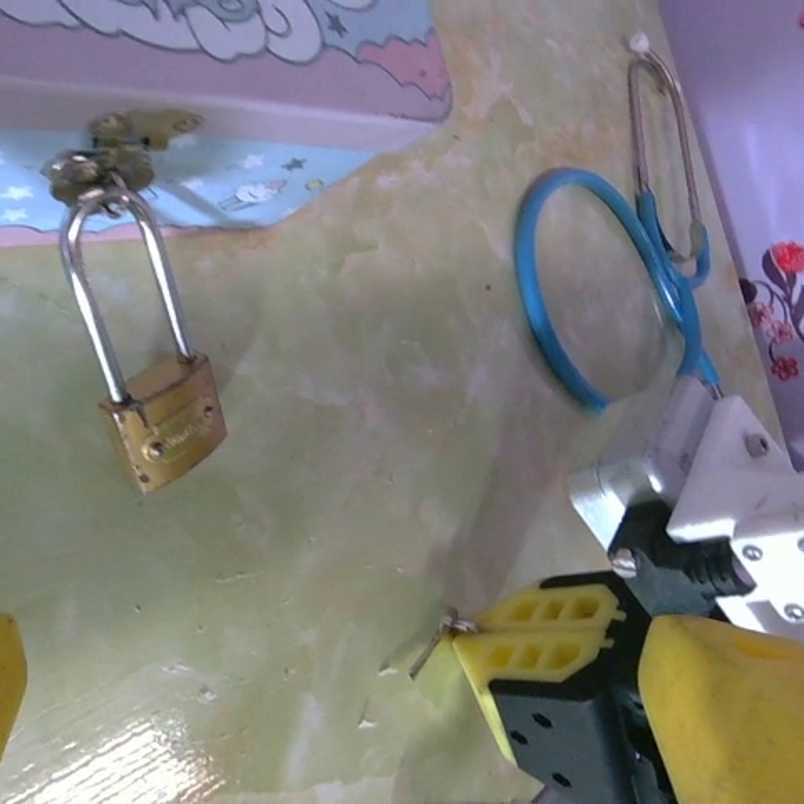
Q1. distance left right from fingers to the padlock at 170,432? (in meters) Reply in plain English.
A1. Roughly 0.040 meters to the left for the padlock at 170,432.

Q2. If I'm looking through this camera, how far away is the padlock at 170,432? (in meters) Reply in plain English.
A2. Somewhere near 0.163 meters.

